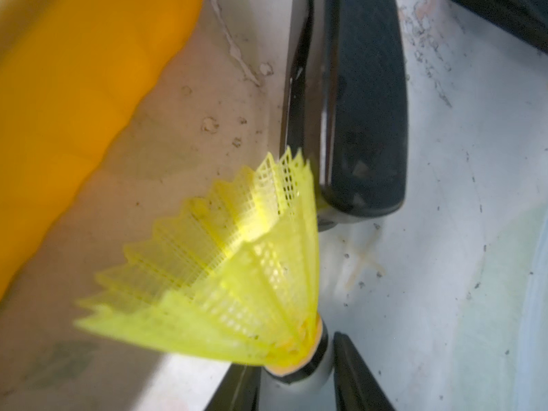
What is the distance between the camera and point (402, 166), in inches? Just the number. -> 2.8
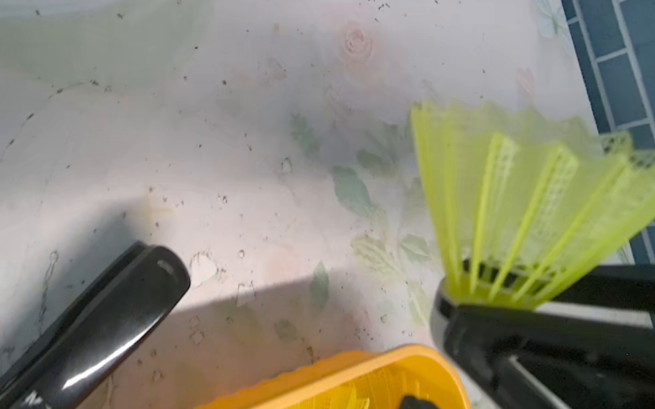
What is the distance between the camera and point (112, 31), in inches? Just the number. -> 10.0
